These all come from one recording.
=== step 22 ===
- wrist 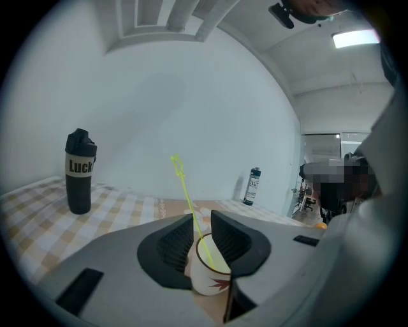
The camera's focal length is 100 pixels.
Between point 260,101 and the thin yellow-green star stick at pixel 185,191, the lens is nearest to the thin yellow-green star stick at pixel 185,191.
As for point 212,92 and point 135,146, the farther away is point 212,92.
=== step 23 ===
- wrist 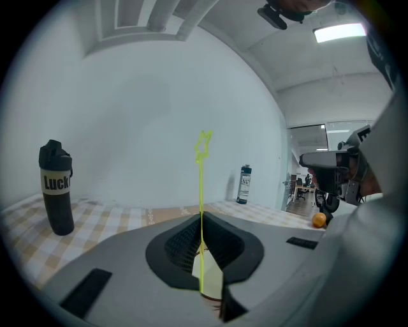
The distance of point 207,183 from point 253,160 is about 537 mm.
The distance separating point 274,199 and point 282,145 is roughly 981 mm.
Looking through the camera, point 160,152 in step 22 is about 425 mm away.
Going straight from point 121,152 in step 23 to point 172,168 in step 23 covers 235 mm.
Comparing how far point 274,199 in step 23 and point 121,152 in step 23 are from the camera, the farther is point 274,199 in step 23.
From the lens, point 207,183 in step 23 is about 557 mm away.
